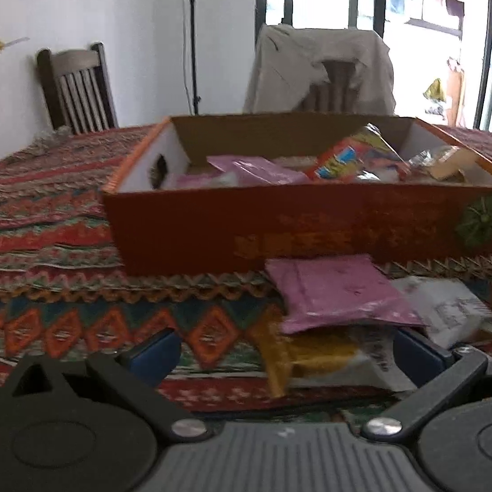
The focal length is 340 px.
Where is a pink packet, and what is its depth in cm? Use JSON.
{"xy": [252, 169], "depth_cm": 30.3}
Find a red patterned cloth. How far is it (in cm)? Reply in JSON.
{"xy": [34, 276], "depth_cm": 22.6}
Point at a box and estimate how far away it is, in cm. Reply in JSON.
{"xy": [165, 232], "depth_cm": 21.5}
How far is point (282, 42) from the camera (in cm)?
102.7
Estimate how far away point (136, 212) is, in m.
0.203
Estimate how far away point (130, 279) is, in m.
0.232
